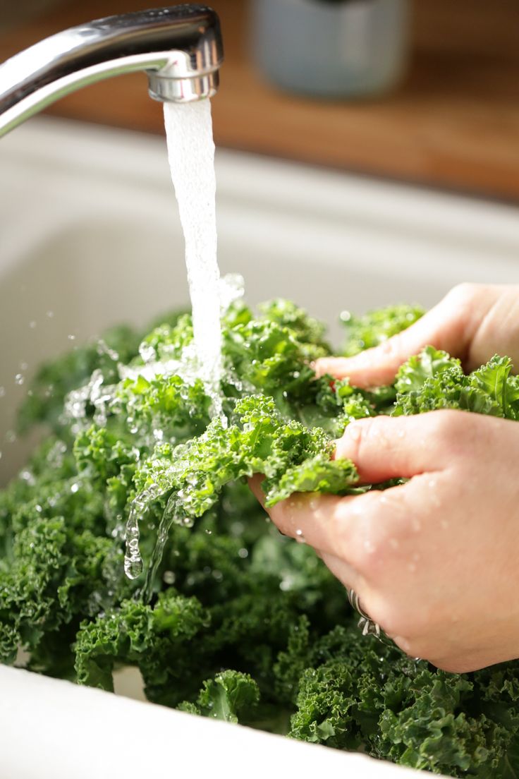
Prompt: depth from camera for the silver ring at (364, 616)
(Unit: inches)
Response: 17.8 inches

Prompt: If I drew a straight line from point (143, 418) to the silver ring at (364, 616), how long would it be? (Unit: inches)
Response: 4.0 inches

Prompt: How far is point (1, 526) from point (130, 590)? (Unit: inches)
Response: 2.7 inches

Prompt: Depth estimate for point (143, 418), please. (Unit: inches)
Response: 19.2 inches

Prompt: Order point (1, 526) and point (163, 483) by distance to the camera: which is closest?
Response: Point (163, 483)

